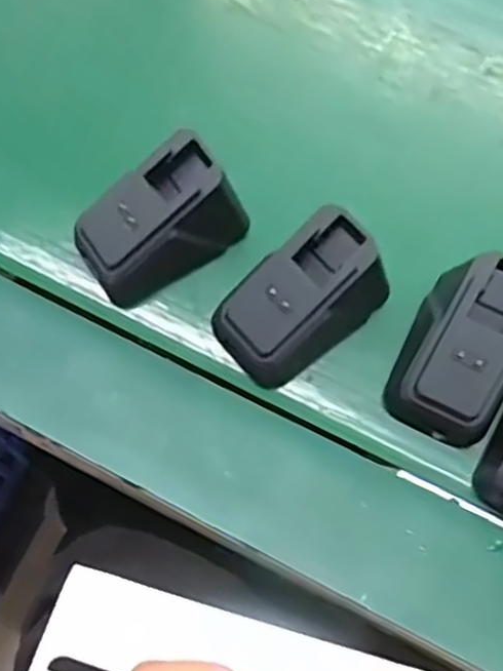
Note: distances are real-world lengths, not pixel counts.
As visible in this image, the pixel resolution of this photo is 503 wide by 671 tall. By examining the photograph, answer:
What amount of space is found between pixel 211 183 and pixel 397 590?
169 millimetres

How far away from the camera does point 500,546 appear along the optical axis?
0.900ft

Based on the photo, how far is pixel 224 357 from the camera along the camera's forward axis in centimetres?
31.1

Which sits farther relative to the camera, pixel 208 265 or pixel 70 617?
pixel 208 265

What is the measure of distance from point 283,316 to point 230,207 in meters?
0.053

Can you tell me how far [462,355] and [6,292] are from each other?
0.610 feet

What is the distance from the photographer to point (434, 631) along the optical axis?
263 millimetres

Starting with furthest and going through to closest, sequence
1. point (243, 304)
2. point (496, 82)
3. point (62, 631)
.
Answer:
1. point (496, 82)
2. point (243, 304)
3. point (62, 631)

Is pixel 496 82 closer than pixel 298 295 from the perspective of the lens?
No

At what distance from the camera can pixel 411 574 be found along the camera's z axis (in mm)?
270

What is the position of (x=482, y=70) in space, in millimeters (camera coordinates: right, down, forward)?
(107, -122, 370)

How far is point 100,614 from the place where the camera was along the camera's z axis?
26.5 cm

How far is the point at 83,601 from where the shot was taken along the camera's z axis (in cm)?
26.4

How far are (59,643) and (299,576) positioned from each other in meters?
0.094

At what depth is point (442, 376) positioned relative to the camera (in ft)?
0.929

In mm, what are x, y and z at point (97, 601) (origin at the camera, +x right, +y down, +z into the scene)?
(-58, 100, 265)

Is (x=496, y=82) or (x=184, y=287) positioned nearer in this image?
(x=184, y=287)

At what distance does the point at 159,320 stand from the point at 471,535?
15.0cm

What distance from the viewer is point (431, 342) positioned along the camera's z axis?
0.947 feet

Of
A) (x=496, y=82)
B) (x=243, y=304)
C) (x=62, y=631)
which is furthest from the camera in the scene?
(x=496, y=82)

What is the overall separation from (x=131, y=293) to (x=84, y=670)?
153 mm

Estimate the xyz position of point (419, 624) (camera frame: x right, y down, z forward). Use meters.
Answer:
(0.061, 0.105, 0.264)

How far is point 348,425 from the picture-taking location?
0.299 m
